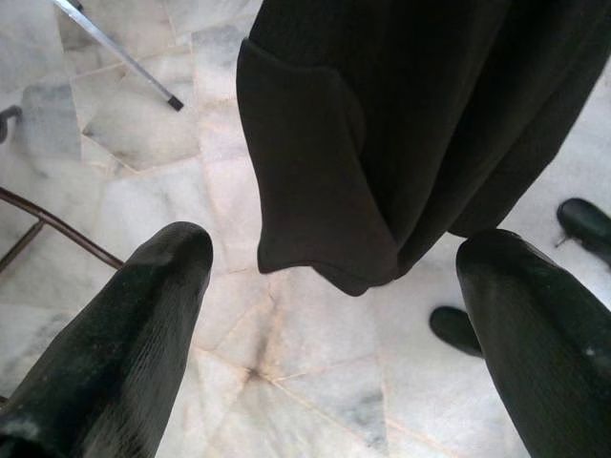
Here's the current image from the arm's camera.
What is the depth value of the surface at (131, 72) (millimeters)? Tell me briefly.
The surface at (131, 72) appears at a camera distance of 944 mm.

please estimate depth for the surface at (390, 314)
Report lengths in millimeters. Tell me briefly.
The camera sees the surface at (390, 314) at a depth of 726 mm.

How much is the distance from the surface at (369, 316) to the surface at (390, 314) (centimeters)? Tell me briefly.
The distance separating the surface at (369, 316) and the surface at (390, 314) is roughly 4.0 cm.

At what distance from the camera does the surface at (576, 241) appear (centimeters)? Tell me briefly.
The estimated depth of the surface at (576, 241) from the camera is 68.7 cm.

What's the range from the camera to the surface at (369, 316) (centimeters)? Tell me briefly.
The surface at (369, 316) lies at roughly 73.3 cm from the camera.

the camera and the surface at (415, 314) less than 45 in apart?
yes

